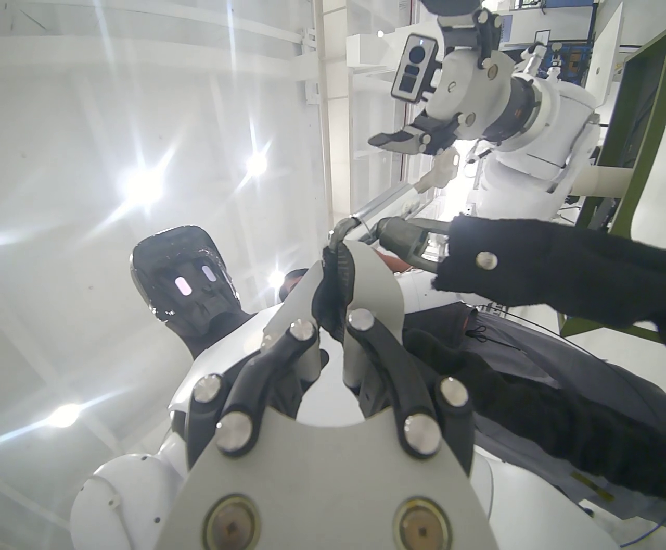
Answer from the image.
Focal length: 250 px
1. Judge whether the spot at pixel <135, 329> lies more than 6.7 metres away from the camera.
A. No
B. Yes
A.
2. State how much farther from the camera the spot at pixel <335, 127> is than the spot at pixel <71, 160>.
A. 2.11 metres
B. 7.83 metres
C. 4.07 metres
A.
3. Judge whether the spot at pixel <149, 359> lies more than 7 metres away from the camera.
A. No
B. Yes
A.
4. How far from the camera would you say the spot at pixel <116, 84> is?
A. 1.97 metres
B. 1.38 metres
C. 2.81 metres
C.
